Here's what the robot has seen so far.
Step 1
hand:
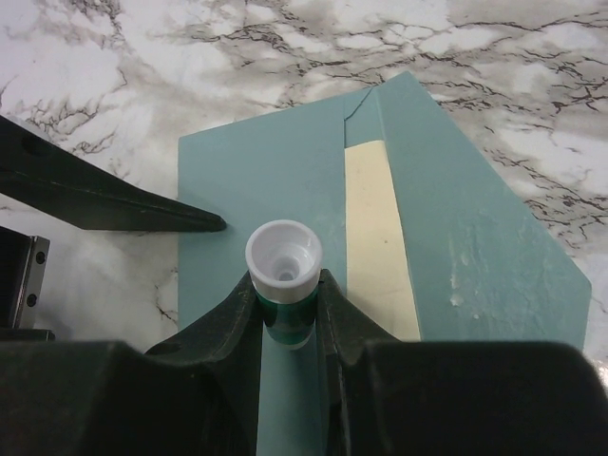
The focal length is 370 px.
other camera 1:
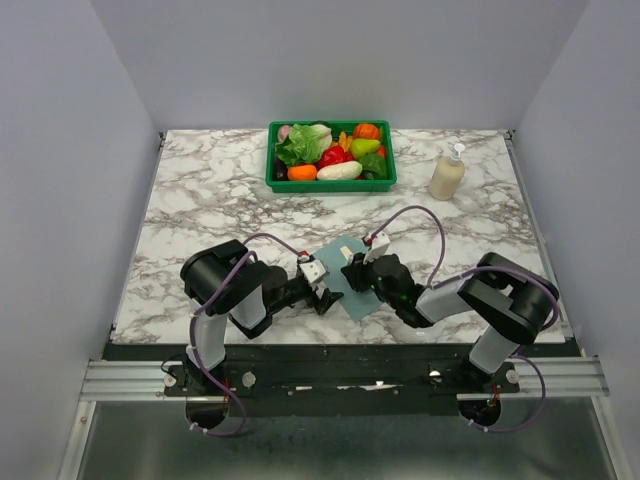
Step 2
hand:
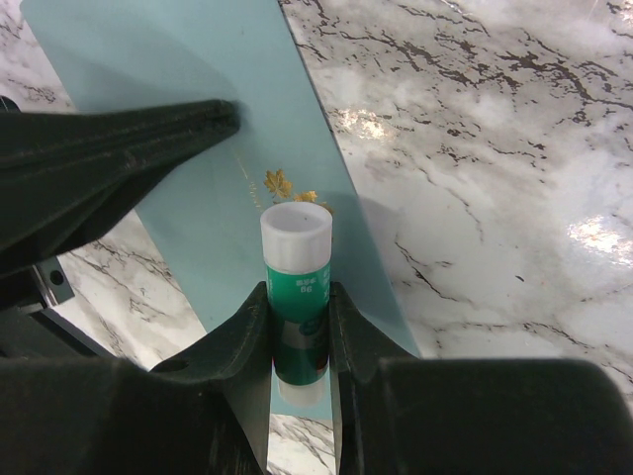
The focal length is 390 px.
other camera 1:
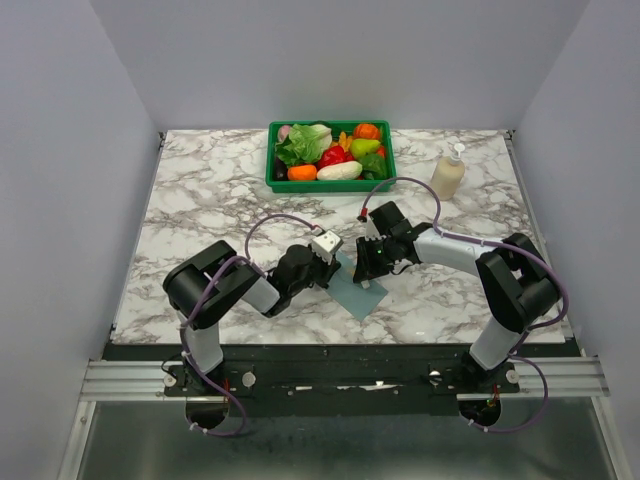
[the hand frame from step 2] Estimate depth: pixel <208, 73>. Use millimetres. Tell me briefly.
The camera depth at pixel <208, 73> is 133 mm.
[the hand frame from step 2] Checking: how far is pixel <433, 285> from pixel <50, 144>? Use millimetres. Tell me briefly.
As the crow flies, pixel <433, 285> to pixel <50, 144> is 120 mm.
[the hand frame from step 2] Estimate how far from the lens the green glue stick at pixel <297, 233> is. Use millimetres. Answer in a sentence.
The camera sees the green glue stick at pixel <297, 233> at a depth of 100 mm.
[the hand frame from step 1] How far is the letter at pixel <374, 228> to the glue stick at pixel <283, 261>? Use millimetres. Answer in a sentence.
Measured point to point, the letter at pixel <374, 228> and the glue stick at pixel <283, 261> are 70 mm apart.
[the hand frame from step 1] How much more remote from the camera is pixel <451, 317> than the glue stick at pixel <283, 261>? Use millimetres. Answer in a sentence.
The depth of pixel <451, 317> exceeds that of the glue stick at pixel <283, 261> by 41 mm.
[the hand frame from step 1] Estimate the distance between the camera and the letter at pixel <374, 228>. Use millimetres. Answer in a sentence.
The distance between the camera and the letter at pixel <374, 228> comes out to 165 mm.
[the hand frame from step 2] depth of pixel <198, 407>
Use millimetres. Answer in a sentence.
As far as I can tell, pixel <198, 407> is 54 mm from the camera.
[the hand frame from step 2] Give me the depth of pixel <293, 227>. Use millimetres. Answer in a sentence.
From where the picture was taken, pixel <293, 227> is about 102 mm away.
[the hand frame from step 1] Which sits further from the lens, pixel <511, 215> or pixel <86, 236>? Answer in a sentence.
When pixel <86, 236> and pixel <511, 215> are compared by camera distance, the farther is pixel <86, 236>.
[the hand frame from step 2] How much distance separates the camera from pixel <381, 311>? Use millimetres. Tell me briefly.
Pixel <381, 311> has a depth from the camera of 148 mm.
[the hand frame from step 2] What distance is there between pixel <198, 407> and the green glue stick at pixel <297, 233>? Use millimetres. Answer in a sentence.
Measured point to point, pixel <198, 407> and the green glue stick at pixel <297, 233> are 53 mm apart.
